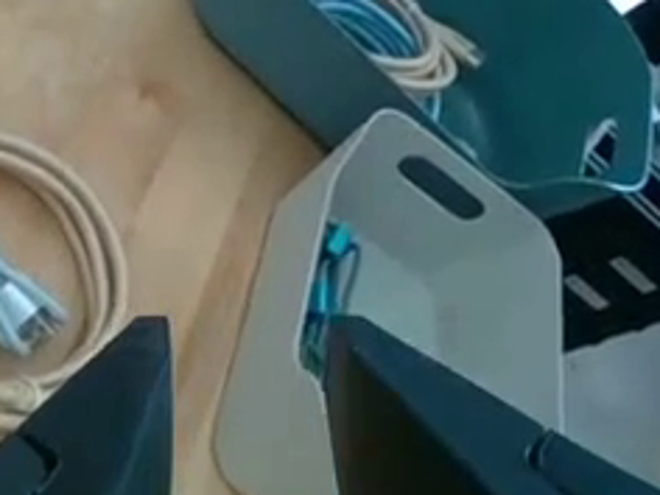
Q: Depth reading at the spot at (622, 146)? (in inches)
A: Approximately 23.2 inches.
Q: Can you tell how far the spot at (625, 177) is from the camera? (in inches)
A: Approximately 22.0 inches.
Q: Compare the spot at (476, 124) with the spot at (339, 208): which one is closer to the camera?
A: The spot at (339, 208).
